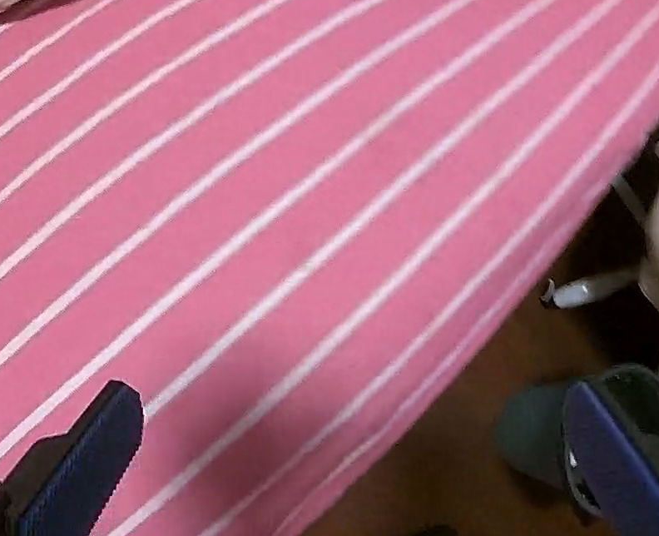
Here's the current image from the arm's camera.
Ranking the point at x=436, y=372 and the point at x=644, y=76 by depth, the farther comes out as the point at x=644, y=76.
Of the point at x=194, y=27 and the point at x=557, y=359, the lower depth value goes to the point at x=194, y=27.
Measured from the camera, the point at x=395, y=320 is 49.4 cm away.
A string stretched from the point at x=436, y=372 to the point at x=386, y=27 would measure 40.4 cm.
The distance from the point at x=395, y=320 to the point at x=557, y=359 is 72.4 cm.
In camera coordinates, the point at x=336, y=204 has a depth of 50.3 cm.
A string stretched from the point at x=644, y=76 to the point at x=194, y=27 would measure 64.3 cm.
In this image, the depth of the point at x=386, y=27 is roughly 56.0 cm.
